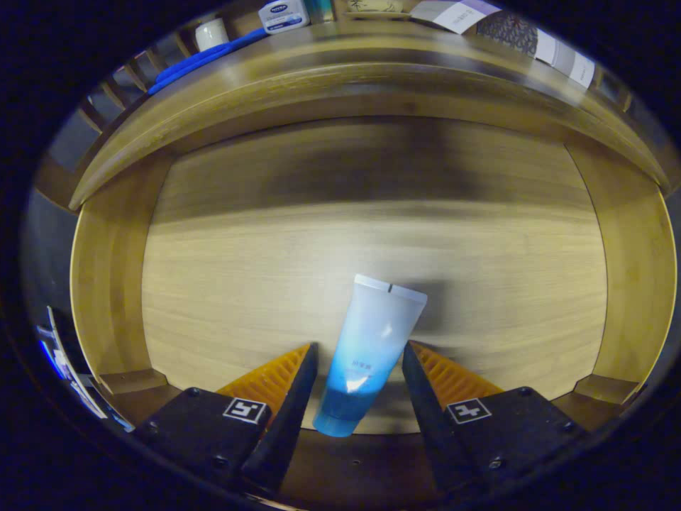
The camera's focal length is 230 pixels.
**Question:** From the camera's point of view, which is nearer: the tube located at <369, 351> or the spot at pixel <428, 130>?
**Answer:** The tube located at <369, 351>.

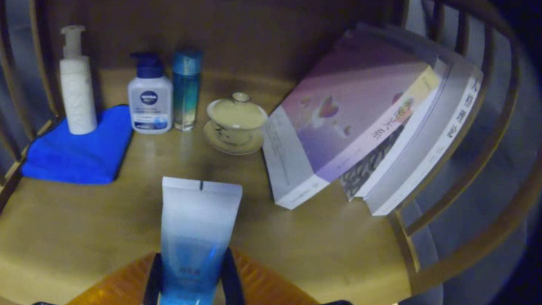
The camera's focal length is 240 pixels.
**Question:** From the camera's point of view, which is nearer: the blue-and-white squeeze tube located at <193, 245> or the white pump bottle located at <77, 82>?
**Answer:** The blue-and-white squeeze tube.

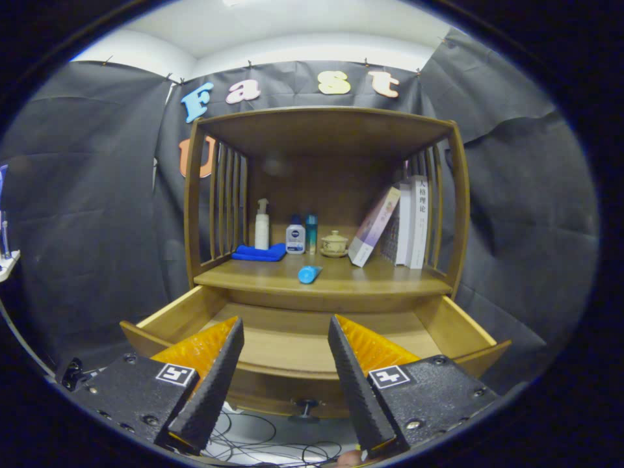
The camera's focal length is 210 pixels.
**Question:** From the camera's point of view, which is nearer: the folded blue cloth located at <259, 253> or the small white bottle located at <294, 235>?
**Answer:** The folded blue cloth.

